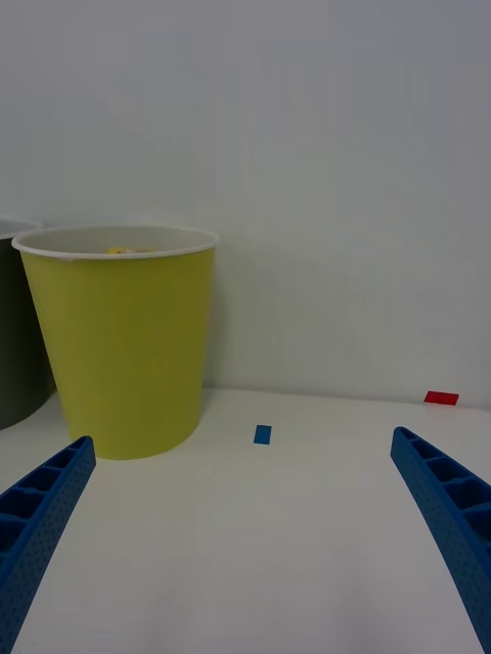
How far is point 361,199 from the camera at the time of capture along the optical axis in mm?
490

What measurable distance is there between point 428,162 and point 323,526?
416 mm

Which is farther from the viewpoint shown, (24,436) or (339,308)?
(339,308)

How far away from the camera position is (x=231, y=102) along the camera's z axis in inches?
18.24

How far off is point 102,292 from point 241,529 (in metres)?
0.243

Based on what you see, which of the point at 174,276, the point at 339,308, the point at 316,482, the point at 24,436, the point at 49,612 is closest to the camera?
the point at 49,612

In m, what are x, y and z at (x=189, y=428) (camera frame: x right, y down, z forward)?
(-0.061, 0.118, 0.480)

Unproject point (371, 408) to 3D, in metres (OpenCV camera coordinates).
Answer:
(0.181, 0.109, 0.558)

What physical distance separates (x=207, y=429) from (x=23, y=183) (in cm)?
39.9

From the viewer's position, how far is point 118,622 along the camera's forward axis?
0.278 m

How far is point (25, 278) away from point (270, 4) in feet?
1.309

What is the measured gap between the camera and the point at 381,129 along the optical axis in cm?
45.9

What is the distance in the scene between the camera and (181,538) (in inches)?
13.61

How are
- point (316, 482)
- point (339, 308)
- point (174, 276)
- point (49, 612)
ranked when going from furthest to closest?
1. point (339, 308)
2. point (316, 482)
3. point (174, 276)
4. point (49, 612)

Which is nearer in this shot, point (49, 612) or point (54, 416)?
point (49, 612)

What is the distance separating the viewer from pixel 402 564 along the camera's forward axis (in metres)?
0.329

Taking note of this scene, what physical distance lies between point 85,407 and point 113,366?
0.065 m

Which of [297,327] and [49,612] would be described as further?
[297,327]

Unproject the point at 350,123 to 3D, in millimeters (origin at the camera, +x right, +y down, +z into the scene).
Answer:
(126, -239, 460)

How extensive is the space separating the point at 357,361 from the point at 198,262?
0.293 metres

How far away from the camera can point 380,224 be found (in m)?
0.498

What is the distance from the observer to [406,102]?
0.447m

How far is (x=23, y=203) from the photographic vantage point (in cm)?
53.1
